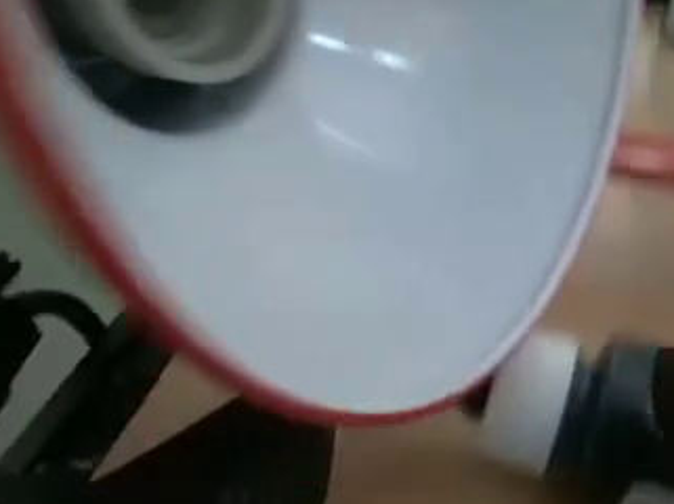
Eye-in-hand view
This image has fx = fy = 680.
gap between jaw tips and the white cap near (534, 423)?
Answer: 17 mm
